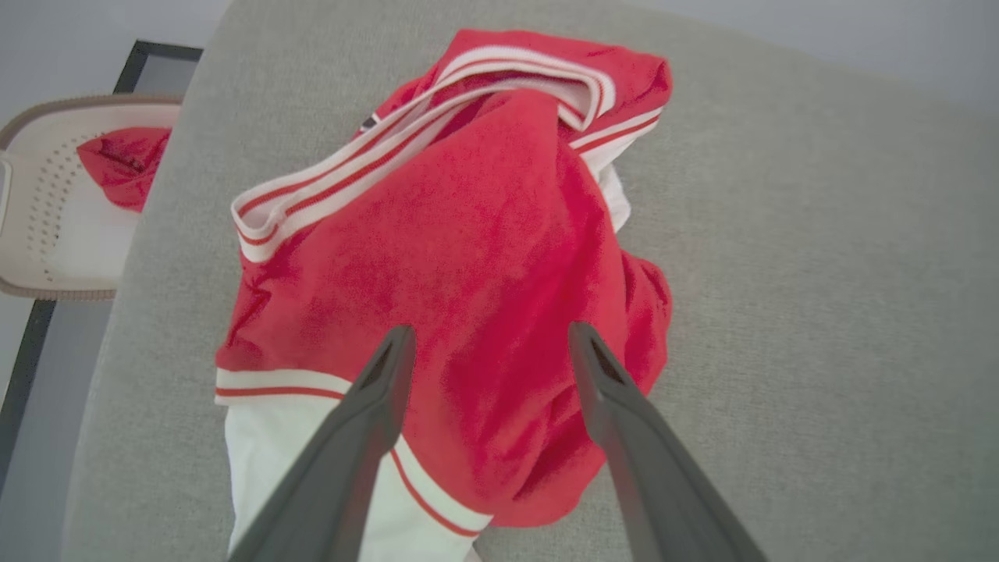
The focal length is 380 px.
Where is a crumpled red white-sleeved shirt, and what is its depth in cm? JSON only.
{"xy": [469, 218], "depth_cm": 14.9}
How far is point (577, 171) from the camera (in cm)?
16.3
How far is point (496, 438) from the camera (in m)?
0.15
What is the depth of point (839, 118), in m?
0.27
